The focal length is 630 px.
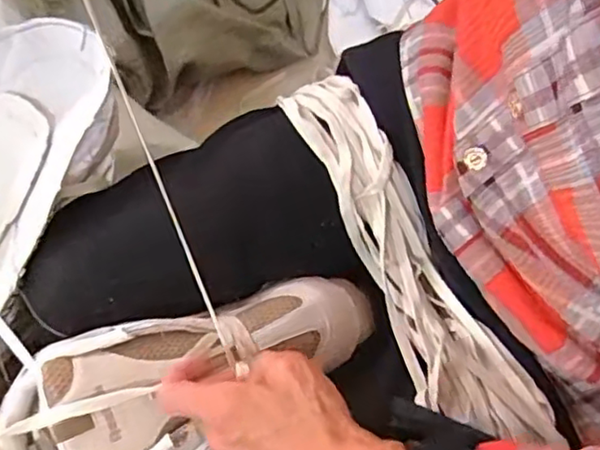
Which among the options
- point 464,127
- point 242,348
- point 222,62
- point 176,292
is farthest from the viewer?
point 222,62

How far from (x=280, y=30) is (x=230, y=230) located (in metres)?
0.488

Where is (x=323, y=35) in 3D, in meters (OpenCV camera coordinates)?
(0.033, -0.266, 0.880)

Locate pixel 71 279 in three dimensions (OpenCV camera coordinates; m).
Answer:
(-0.168, 0.041, 0.466)

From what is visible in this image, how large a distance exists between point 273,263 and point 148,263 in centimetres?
10.1

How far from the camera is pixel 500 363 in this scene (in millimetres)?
414

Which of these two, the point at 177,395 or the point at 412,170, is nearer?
the point at 177,395

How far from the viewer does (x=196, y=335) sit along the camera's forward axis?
0.418 metres

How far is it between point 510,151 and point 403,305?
16.5 cm

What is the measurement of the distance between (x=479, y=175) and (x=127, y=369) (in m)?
0.242

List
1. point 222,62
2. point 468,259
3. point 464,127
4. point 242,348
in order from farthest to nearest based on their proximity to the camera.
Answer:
point 222,62 > point 242,348 > point 468,259 > point 464,127

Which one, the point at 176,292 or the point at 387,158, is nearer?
the point at 387,158

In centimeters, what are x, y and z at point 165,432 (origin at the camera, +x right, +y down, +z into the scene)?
(-8.3, 12.8, 38.9)

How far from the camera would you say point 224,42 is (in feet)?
2.635

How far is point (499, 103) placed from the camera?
31.3 cm

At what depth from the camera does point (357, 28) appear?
878mm

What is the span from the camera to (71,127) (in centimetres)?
47.4

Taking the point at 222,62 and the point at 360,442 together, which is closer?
the point at 360,442

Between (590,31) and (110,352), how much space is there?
12.68 inches

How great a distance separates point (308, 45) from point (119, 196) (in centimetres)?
48.9

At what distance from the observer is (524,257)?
0.346m

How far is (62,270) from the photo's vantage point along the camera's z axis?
0.463m

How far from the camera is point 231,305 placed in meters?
0.461
